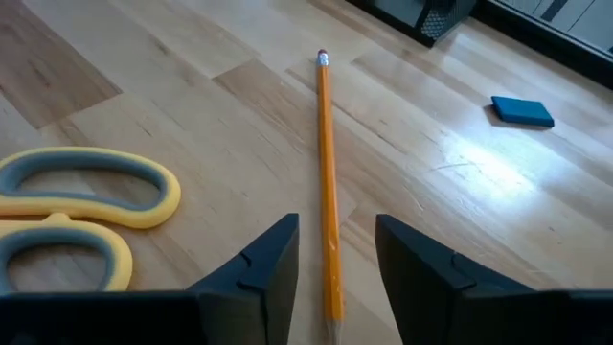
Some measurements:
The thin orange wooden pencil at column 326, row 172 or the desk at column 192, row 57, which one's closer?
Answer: I'd say the thin orange wooden pencil.
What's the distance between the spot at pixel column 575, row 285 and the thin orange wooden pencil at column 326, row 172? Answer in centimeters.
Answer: 13.6 cm
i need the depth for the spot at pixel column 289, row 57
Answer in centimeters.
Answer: Looks like 22.1 cm.
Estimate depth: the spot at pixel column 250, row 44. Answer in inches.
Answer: The spot at pixel column 250, row 44 sits about 8.8 in away.
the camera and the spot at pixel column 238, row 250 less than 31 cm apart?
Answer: yes
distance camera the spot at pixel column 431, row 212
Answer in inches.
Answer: Maybe 6.4 in.
